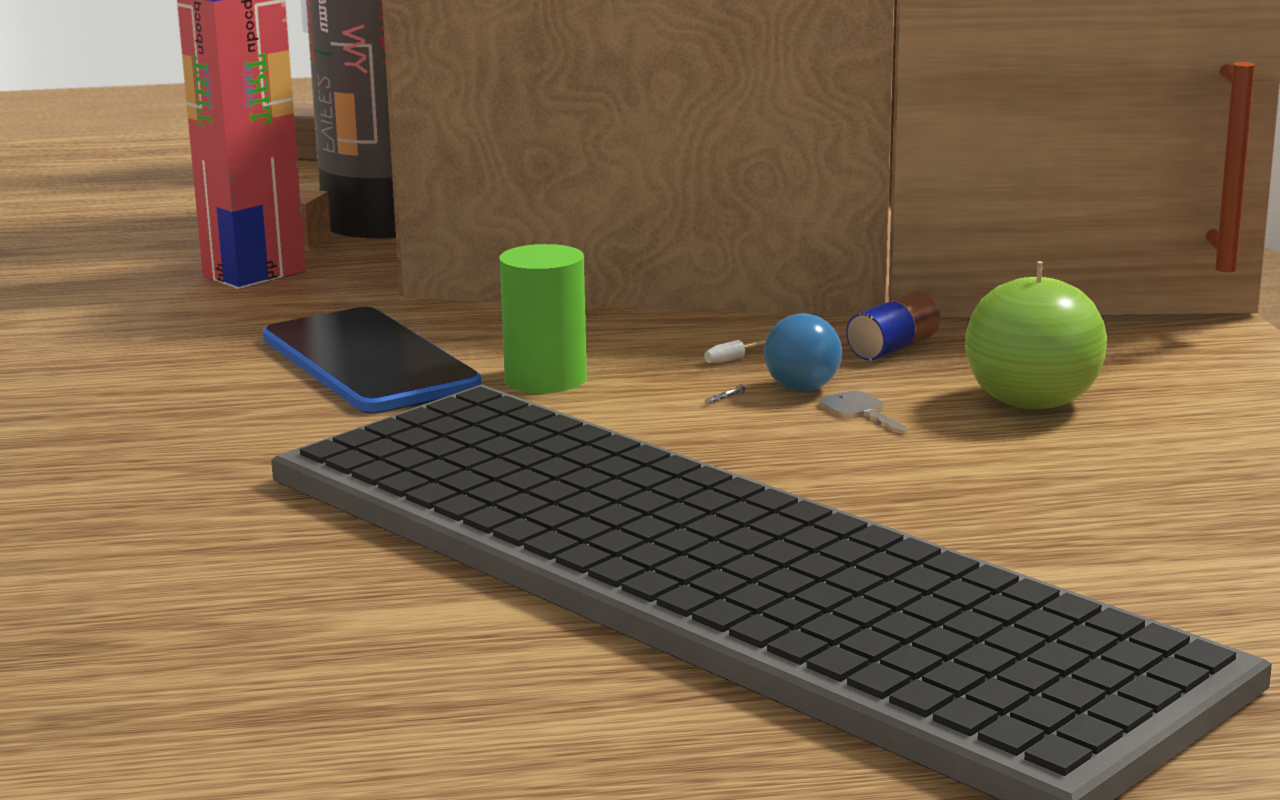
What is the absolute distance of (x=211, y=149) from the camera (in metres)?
1.222

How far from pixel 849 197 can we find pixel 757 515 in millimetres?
324

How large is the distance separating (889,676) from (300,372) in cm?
46.3

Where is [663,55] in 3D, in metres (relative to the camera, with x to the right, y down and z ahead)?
(0.013, -0.189, 1.143)

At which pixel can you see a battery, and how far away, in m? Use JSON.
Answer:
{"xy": [892, 325], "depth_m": 1.101}

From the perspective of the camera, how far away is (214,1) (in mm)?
1180

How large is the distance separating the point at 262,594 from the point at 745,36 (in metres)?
0.446

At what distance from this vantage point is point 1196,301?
1.161m

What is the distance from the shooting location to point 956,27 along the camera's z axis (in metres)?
1.106

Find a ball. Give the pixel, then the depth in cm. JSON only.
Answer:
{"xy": [802, 352], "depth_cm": 104.2}

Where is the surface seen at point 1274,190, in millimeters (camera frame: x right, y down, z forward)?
(1255, -414, 4115)

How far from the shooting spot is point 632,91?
1.154 meters

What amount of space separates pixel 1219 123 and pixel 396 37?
45.5cm

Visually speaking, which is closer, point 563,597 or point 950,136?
point 563,597

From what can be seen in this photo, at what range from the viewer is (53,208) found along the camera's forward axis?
1.419 m

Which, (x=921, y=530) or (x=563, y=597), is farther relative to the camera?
(x=921, y=530)

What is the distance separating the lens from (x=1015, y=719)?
71.6 cm

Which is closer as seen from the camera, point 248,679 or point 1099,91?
point 248,679

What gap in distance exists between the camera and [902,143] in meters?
1.128
